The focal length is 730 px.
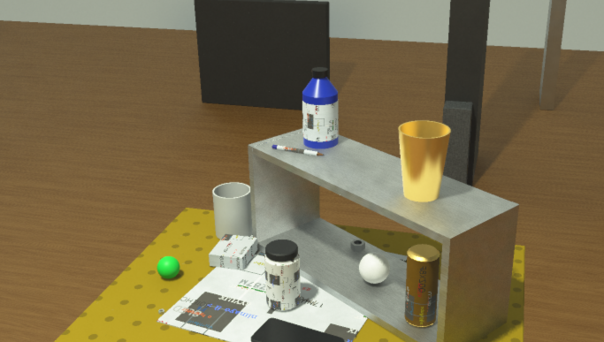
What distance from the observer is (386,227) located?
112.67 inches

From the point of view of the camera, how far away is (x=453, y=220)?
3.640ft

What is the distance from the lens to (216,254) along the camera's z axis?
4.681 ft

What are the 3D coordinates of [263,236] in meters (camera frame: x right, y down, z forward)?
(-0.080, 0.135, 1.500)

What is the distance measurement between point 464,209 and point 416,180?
0.291 feet

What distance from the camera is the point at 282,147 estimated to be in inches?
54.57

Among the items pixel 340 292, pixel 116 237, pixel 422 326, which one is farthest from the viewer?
pixel 116 237

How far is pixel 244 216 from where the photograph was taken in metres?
1.519

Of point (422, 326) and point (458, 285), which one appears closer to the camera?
point (458, 285)

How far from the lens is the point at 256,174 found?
56.65 inches

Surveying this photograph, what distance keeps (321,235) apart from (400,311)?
310mm

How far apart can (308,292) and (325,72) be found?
0.411 meters

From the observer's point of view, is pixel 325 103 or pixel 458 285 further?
pixel 325 103

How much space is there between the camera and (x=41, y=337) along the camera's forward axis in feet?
7.424

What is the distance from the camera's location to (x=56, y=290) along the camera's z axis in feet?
8.218

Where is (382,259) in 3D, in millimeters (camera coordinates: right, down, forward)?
(147, 161, 1320)

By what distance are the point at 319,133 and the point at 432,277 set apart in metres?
0.367
